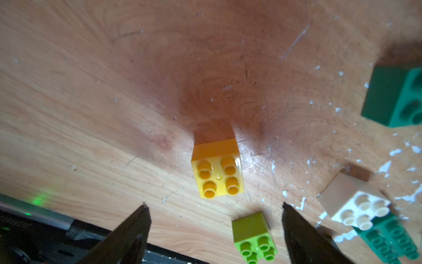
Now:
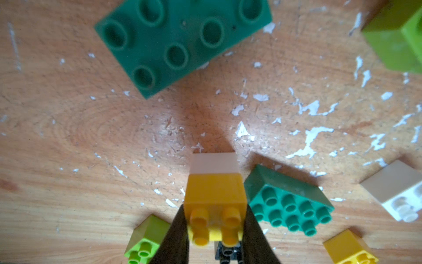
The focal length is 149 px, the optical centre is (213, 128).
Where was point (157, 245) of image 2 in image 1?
[271, 242]
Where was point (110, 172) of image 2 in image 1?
[264, 164]
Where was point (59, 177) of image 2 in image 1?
hidden
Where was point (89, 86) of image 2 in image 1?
[317, 93]
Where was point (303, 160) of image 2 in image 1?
[403, 203]
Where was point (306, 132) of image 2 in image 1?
[421, 183]
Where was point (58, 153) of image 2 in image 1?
[240, 133]
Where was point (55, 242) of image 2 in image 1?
[149, 211]
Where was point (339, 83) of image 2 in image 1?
out of view
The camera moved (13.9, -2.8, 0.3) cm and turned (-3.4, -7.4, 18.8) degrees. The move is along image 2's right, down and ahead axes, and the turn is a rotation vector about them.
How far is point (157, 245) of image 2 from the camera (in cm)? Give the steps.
In image 1: (271, 242)
Lens distortion: small, but non-square pixels can throw off triangulation
Estimated depth ≈ 12.2 cm
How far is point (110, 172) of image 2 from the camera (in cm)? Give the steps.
In image 1: (264, 164)
Lens distortion: small
Corrected for the turn = (264, 164) rotated by (3.4, 7.4, -18.8) degrees = (294, 134)
Parallax in x = 294 - 110 = 184 px
Pixels from centre = 294 - 213 = 81 px
Depth = (focal length · move right - pixels from centre · move ahead) / parallax = (149 · 13.9 - 81 · 0.3) / 184 = (2071.1 - 24.3) / 184 = 2046.8 / 184 = 11.1 cm
